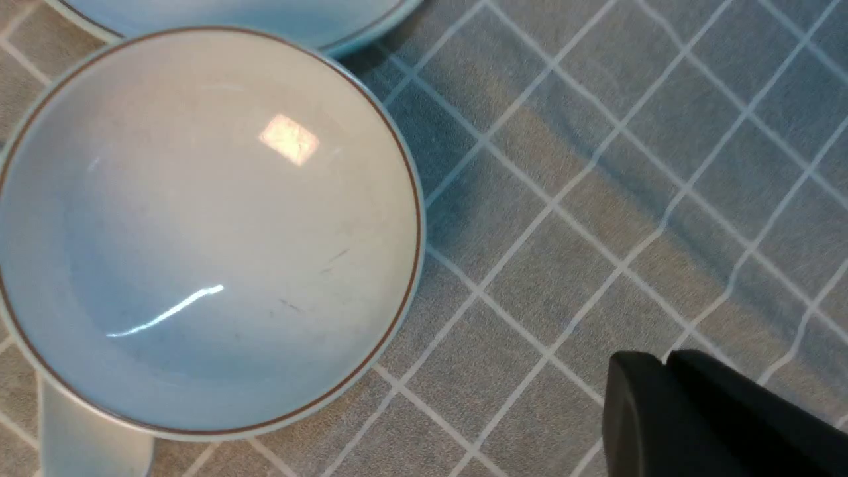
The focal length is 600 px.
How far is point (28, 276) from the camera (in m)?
0.201
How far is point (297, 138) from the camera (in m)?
0.226
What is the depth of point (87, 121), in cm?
21.6
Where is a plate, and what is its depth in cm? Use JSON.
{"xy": [213, 211], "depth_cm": 22.3}
